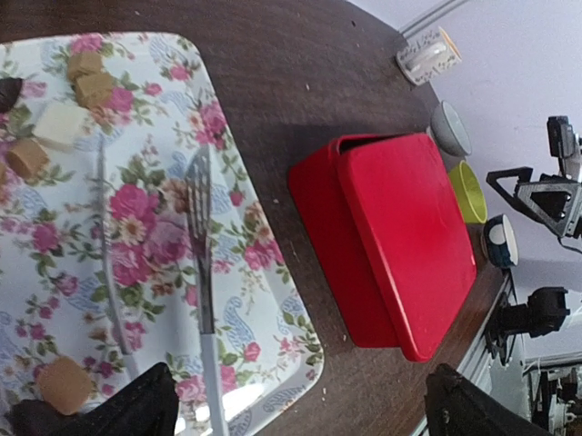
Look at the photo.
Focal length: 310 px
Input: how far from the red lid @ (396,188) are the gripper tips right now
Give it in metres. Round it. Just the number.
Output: 0.19
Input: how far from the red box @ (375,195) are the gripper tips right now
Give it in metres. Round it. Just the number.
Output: 0.16
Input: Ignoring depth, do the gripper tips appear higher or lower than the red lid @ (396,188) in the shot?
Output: lower
